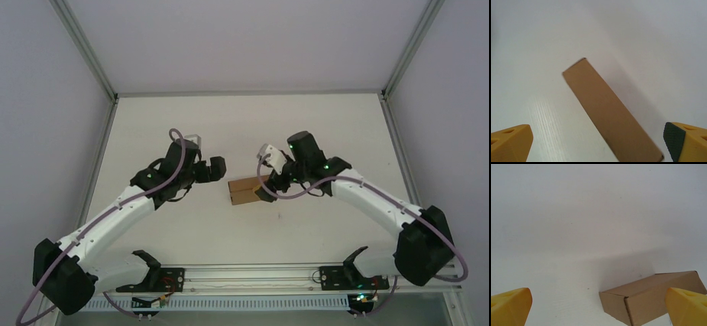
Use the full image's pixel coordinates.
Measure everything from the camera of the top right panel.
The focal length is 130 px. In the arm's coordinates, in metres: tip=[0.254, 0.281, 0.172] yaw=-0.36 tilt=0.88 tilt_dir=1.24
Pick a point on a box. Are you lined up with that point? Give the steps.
Box: at (605, 107)
Spot straight below the gripper: (602, 133)
Error right in the image ≈ 0.004 m
Error up in the image ≈ 0.026 m
Image right, in the arm's axes = (cos(yaw), sin(yaw)) = (cos(-0.36), sin(-0.36)) = (0.936, -0.352)
Image up, in the arm's axes = (-sin(yaw), cos(yaw)) = (0.352, 0.936)
Move = error right × image right + error up × image up = 0.004 × (0.936, -0.352) + 0.026 × (0.352, 0.936) = (0.013, 0.023) m
New position = tip + move = (0.254, 0.281) + (0.013, 0.023) = (0.267, 0.304) m
Length of the move = √(0.013² + 0.023²) = 0.026 m
Lined up (within 0.02 m)? 0.026 ≥ 0.02, so no
